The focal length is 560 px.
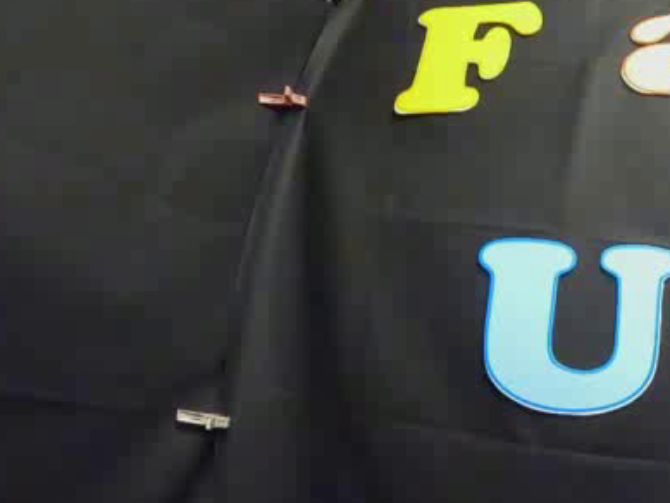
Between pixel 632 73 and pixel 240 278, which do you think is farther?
pixel 240 278

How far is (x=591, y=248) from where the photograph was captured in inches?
41.03

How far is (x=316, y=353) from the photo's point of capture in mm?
1426

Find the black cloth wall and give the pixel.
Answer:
(52, 260)

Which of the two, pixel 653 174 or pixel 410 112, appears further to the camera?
pixel 410 112

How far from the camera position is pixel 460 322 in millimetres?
1181

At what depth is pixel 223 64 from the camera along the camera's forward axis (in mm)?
1546

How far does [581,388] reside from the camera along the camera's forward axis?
95.9cm

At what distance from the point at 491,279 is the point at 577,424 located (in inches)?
15.22

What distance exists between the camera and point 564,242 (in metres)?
1.083

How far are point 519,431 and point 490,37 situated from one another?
1.136 metres

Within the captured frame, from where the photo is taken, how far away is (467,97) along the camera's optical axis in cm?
136.4

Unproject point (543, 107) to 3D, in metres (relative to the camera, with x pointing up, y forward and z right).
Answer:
(0.393, 1.217, 0.457)

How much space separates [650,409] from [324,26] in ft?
5.577

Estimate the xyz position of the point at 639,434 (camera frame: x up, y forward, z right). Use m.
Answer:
(-0.394, 0.873, 0.537)

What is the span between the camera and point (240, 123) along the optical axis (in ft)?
5.259

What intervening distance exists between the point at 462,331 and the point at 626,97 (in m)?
0.701
